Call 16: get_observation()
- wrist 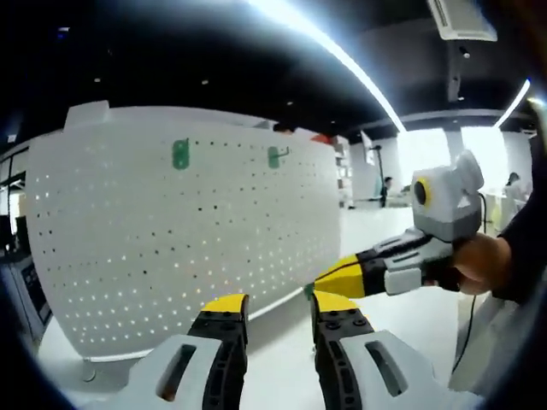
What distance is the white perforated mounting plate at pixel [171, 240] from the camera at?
8.9 inches
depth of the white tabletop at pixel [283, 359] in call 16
8.1 inches
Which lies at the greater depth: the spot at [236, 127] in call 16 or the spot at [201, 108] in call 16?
the spot at [201, 108] in call 16
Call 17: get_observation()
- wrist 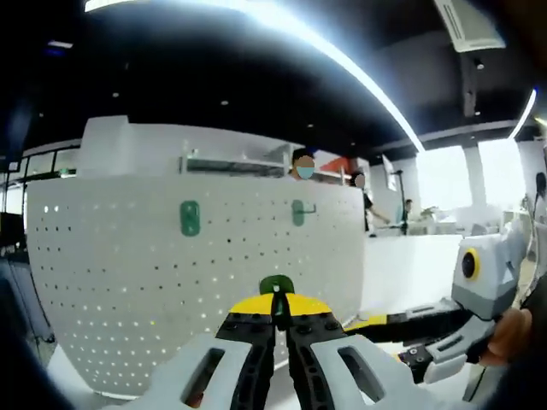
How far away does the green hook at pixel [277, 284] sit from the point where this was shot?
4.5 inches
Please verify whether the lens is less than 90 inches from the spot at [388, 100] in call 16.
no
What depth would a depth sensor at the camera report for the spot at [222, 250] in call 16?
11.2 inches
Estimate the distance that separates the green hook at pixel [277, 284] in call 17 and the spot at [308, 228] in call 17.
8.8 inches
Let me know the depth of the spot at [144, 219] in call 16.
7.9 inches
